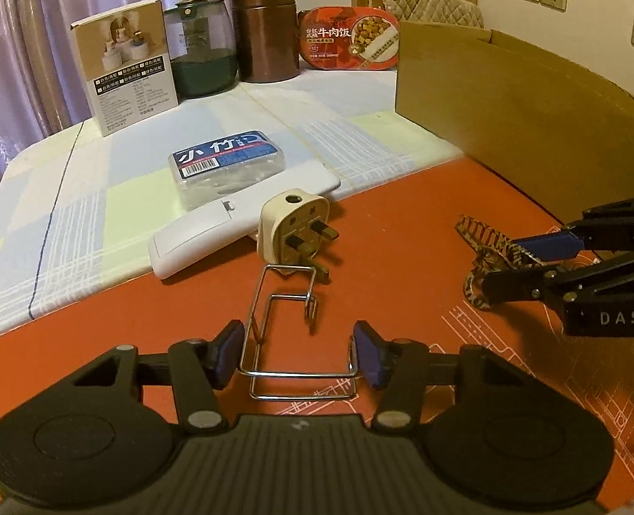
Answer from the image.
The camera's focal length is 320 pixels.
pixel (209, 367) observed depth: 10.0 cm
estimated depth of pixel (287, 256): 19.4 cm
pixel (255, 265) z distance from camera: 21.6 cm
